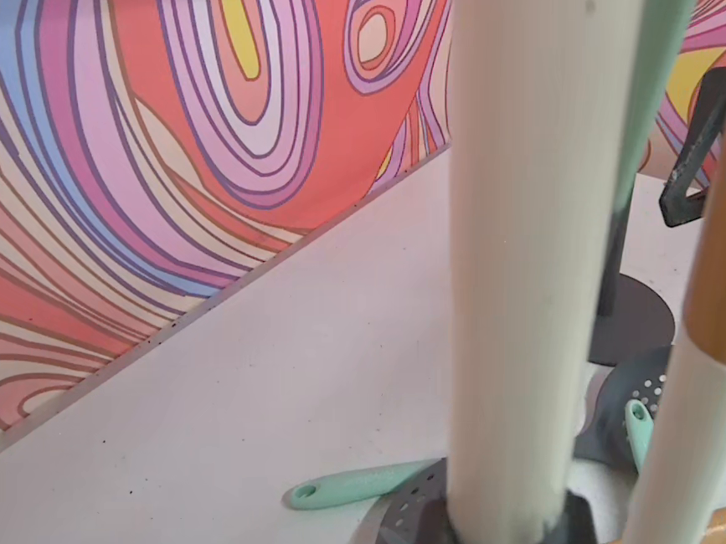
[INFO] measured depth of the spot at (343, 495): 409 millimetres
[INFO] depth to the spot at (337, 53): 677 millimetres
[INFO] the spot at (357, 192) depth value: 782 millimetres
[INFO] viewer distance to the spot at (183, 121): 557 millimetres
[INFO] the spot at (301, 92) depth (from camera): 655 millimetres
[INFO] lens-to-spot at (382, 351) distance: 526 millimetres
[INFO] the spot at (57, 106) depth: 475 millimetres
